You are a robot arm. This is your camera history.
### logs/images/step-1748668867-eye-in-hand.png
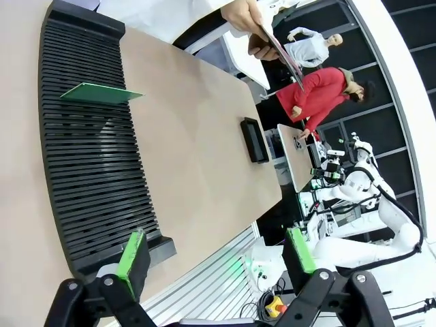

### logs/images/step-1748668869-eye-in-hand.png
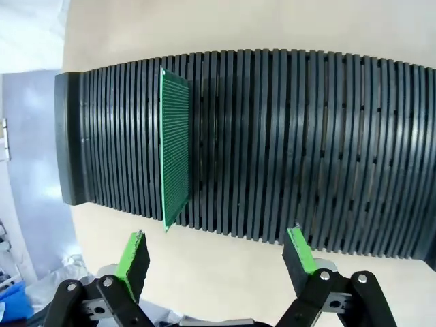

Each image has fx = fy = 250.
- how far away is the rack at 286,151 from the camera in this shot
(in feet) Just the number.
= 0.7
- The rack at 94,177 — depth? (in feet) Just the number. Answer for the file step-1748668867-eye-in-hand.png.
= 1.1
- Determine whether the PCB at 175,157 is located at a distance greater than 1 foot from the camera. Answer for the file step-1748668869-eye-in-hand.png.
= no
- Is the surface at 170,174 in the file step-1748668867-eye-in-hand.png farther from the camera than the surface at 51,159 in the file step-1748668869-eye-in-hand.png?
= no
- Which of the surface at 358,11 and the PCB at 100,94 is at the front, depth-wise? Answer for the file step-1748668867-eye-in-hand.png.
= PCB at 100,94
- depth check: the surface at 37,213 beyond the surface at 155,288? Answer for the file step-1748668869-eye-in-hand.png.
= yes
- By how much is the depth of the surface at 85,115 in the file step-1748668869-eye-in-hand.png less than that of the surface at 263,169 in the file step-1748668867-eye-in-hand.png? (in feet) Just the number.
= 2.4
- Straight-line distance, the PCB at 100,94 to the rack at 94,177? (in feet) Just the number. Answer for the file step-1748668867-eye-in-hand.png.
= 0.4
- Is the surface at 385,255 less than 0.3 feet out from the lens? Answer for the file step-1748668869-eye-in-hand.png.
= no
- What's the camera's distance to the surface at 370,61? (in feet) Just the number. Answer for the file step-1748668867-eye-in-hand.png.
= 12.0
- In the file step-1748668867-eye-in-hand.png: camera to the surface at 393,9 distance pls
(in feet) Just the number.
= 10.2
